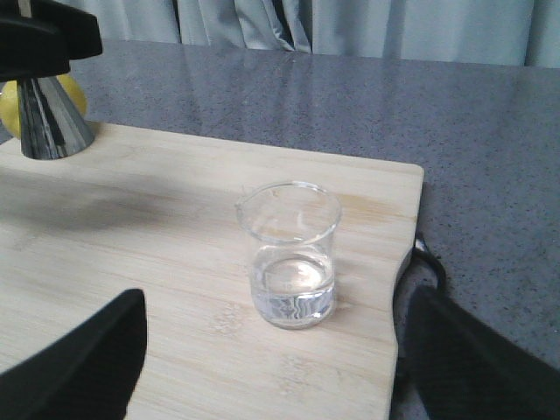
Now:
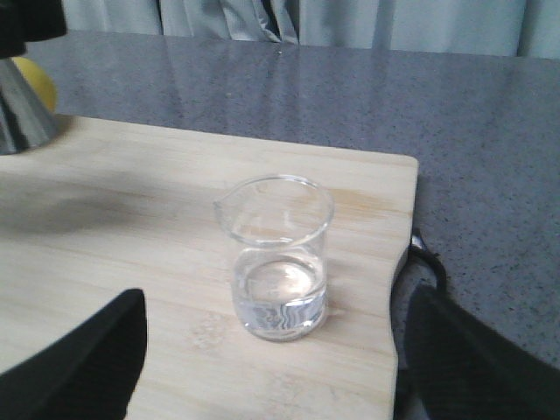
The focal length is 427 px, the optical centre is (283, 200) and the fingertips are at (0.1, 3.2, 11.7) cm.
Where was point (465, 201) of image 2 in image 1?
[468, 208]
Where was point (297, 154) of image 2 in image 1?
[309, 161]
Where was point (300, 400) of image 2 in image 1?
[310, 379]
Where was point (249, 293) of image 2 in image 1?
[266, 285]
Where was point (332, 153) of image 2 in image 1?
[342, 161]
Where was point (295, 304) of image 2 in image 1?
[306, 296]
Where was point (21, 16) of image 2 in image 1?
[66, 40]
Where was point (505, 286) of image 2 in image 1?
[501, 288]
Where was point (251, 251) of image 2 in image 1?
[268, 249]
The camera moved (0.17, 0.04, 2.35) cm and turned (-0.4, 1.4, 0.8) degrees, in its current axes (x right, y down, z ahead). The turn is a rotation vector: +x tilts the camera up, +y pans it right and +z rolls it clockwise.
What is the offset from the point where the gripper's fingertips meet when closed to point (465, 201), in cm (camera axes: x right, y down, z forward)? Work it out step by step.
In image 1: (468, 208)
Lens distortion: small, but the point shifts too little to triangulate reliably
Estimated depth: about 30.2 cm
Right of the camera = (x - centre x) * depth / focal length = (465 - 283) * 30.2 / 427 = 12.9 cm
Down from the camera = (y - centre y) * depth / focal length = (201 - 200) * 30.2 / 427 = 0.1 cm
Offset = (right, down, depth) - fingertips = (12.9, 0.1, 30.2) - (0.1, 3.2, 11.7) = (12.8, -3.1, 18.5) cm
Between the fingers? no
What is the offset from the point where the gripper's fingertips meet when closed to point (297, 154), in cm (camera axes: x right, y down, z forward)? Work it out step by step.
In image 1: (309, 161)
Lens distortion: small
With the camera's turn undone = (309, 161) rotated by (0.4, -1.4, -0.8) degrees = (298, 158)
Parallax in y = 158 - 154 = 4 px, too small to triangulate
Estimated depth: about 33.0 cm
Right of the camera = (x - centre x) * depth / focal length = (297 - 283) * 33.0 / 427 = 1.1 cm
Down from the camera = (y - centre y) * depth / focal length = (154 - 200) * 33.0 / 427 = -3.6 cm
Offset = (right, down, depth) - fingertips = (1.1, -3.6, 33.0) - (0.1, 3.2, 11.7) = (1.0, -6.8, 21.3) cm
Between the fingers? no
